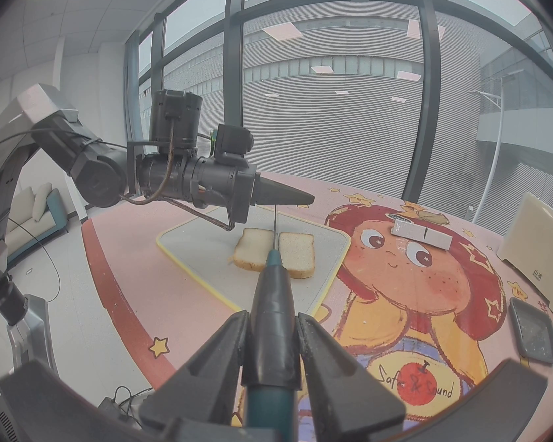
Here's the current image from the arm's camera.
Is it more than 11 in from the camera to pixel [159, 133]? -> No
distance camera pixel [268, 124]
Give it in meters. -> 1.367 m
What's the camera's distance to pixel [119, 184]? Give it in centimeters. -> 15.1 cm
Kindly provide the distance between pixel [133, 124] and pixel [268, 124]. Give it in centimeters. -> 239.6 cm
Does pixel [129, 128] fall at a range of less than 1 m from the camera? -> No
